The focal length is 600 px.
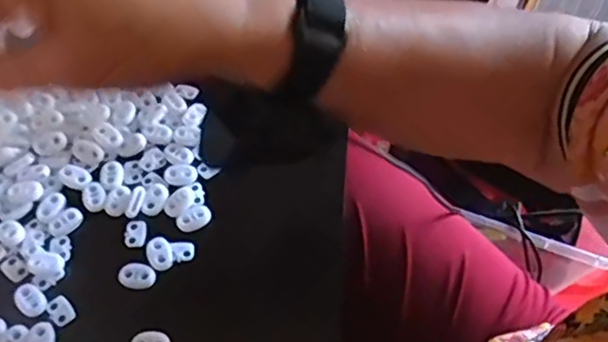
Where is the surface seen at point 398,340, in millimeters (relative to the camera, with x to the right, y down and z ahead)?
(72, 130, 462)

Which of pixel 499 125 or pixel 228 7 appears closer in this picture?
pixel 228 7

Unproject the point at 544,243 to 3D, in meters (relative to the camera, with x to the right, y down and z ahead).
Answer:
(0.218, 0.066, 0.548)

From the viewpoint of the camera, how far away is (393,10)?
306mm

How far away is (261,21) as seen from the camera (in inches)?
10.16

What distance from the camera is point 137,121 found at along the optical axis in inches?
17.28

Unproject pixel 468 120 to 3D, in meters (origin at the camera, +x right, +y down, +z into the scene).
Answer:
(0.091, -0.028, 0.334)

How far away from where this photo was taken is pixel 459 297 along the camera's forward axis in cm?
48.0

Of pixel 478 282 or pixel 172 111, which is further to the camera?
pixel 478 282

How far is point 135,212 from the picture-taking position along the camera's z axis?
402mm

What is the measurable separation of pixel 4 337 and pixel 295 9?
260mm

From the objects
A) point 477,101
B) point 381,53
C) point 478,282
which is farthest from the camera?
point 478,282

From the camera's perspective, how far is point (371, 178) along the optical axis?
0.48 metres

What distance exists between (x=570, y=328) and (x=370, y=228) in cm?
19.7

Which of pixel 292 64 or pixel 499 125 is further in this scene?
pixel 499 125

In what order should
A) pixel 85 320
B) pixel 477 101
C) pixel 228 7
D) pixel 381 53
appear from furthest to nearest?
pixel 85 320 > pixel 477 101 > pixel 381 53 > pixel 228 7

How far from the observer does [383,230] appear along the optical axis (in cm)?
47.7

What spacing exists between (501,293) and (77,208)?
0.34 metres

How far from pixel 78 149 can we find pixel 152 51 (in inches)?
8.09

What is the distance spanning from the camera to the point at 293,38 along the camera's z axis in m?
0.27

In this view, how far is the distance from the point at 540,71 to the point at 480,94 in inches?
1.24

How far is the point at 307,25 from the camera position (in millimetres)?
266

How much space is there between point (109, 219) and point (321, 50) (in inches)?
8.20
